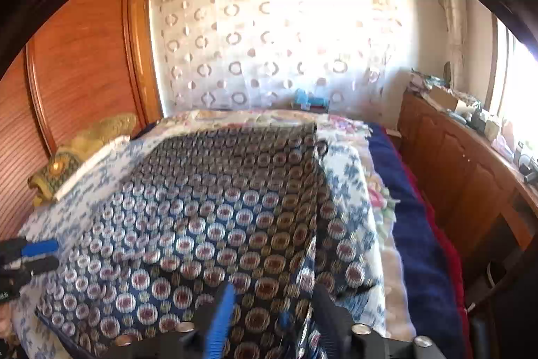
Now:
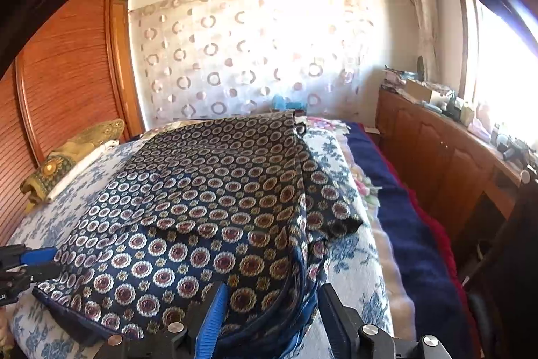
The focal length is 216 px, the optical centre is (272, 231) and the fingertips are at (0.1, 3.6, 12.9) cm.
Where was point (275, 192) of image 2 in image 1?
[289, 232]
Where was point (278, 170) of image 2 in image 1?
[295, 205]
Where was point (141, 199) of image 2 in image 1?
[146, 222]
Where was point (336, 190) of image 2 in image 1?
[353, 247]
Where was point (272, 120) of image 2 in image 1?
[291, 135]
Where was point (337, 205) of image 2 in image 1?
[352, 269]
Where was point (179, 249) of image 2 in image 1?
[184, 294]
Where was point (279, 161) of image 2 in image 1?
[297, 189]
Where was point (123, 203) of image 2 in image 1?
[127, 223]
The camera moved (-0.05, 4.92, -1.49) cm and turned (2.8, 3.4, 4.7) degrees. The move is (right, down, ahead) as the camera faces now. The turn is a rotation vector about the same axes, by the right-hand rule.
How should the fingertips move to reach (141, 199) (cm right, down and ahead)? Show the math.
Same point in image 1: (146, 222)
Lens distortion: too large to triangulate
Depth by eye: about 21.4 cm
Right of the camera: about -15.0 cm
Down from the camera: about -3.7 cm
From the fingertips = (right, down, depth) - fingertips = (-15.0, -3.7, 21.4) - (0.1, 3.6, 12.9) = (-15.1, -7.3, 8.5) cm
Would closing now pinch that exact spot? no
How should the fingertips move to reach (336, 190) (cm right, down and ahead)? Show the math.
Same point in image 1: (353, 247)
Lens distortion: small
With the camera's turn undone = (353, 247) rotated by (-2.8, -3.4, -4.7) degrees = (340, 251)
Disparity in y = 251 - 190 = 61 px
Pixels from centre = 251 - 231 = 20 px
Depth = (focal length * move down - pixels from centre * move ahead) / disparity = (216 * 4.92 - 20 * (-1.49)) / 61 = (1062.72 - (-29.8)) / 61 = 1092.52 / 61 = 17.9 cm
Right of the camera: about 5.6 cm
Down from the camera: about -3.5 cm
From the fingertips = (right, down, depth) - fingertips = (5.6, -3.5, 17.9) - (0.1, 3.6, 12.9) = (5.5, -7.1, 5.0) cm
Would closing now pinch that exact spot? no
